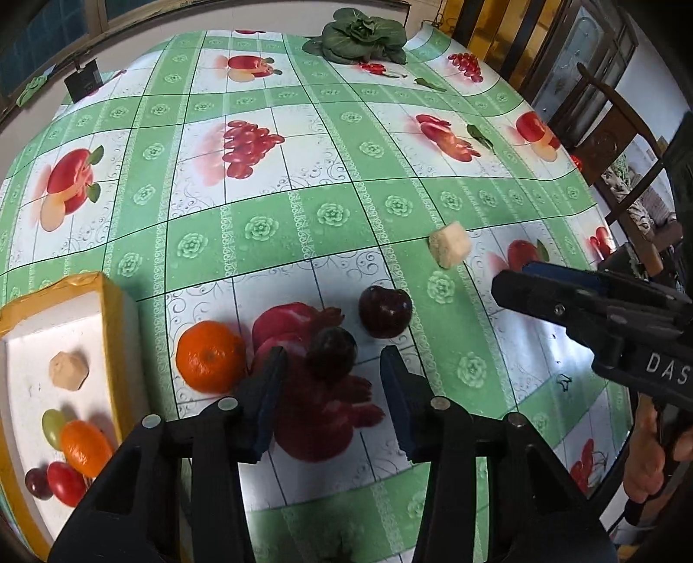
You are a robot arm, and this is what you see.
<question>Say the depth of the dark plum at (x=331, y=353).
(1) 0.029m
(2) 0.122m
(3) 0.014m
(4) 0.060m</question>
<answer>(2) 0.122m</answer>
<question>Say the depth of the pale fruit cube at (x=449, y=244).
(1) 0.083m
(2) 0.155m</question>
<answer>(2) 0.155m</answer>
<question>Say the depth of the yellow-rimmed white tray at (x=114, y=329).
(1) 0.055m
(2) 0.098m
(3) 0.174m</question>
<answer>(2) 0.098m</answer>
<question>Say the depth of the orange at (x=211, y=356).
(1) 0.107m
(2) 0.153m</question>
<answer>(1) 0.107m</answer>
<question>Say the depth of point (x=437, y=422).
(1) 0.143m
(2) 0.070m
(3) 0.292m
(4) 0.597m</question>
<answer>(2) 0.070m</answer>
